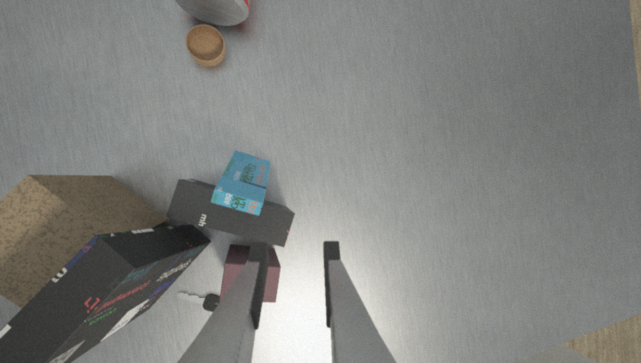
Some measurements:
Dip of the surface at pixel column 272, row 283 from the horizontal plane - 0°
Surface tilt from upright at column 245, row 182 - 26°
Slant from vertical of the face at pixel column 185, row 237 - 0°
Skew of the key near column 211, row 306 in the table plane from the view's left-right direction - 21°
